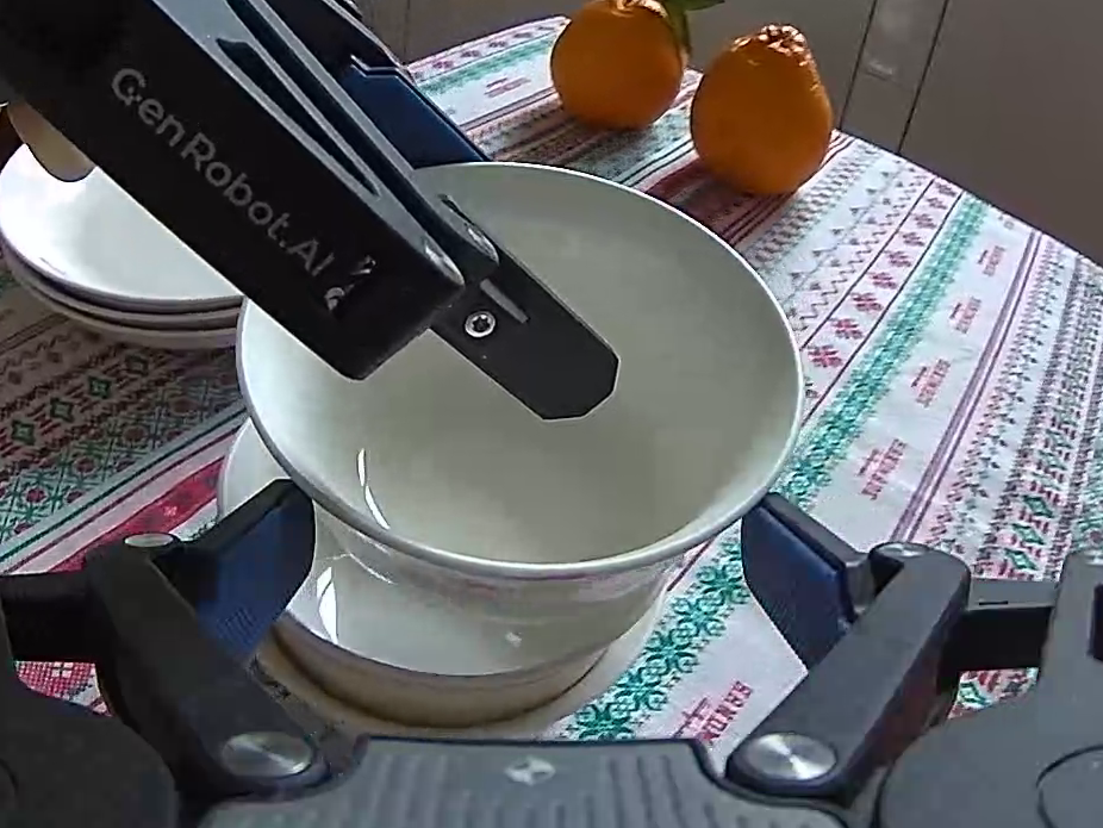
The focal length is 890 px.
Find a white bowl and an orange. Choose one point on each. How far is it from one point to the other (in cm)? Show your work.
White bowl: at (503, 510), depth ≈ 17.8 cm
Orange: at (761, 107), depth ≈ 45.5 cm
Offset in the image plane ≈ 19.3 cm
Depth offset = 45.5 − 17.8 = 27.7 cm
Straight-line distance = √(offset in the image plane² + depth offset²) = √(19.3² + 27.7²) = 33.8 cm
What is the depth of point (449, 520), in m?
0.175
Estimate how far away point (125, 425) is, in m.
0.302
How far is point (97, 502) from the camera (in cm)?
27.2
